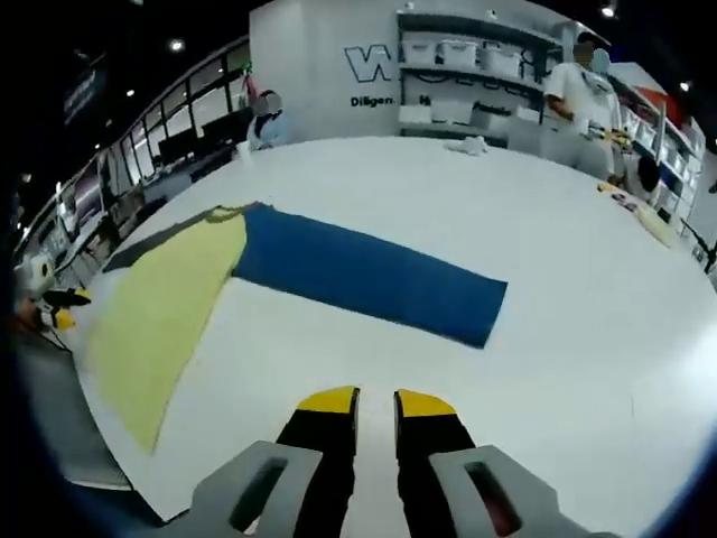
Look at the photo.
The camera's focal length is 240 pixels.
- camera-to-surface at <537, 267> distance (m): 0.25
- the surface at <539, 319> distance from lens (m): 0.19
- deeper object, the surface at <318, 170> vs the surface at <355, 309>: surface at <318, 170>
- measured distance the surface at <543, 324> to the surface at <435, 135> (m): 2.27
- line length the surface at <355, 309> to the surface at <539, 319> (m): 0.18
